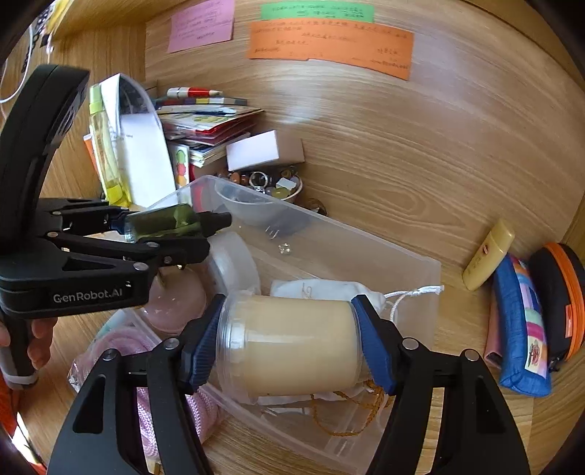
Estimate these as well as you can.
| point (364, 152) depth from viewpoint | 25.4 centimetres |
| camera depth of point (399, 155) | 23.5 centimetres |
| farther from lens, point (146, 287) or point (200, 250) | Point (200, 250) |
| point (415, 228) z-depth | 27.6 centimetres |
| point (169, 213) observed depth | 14.1 centimetres |
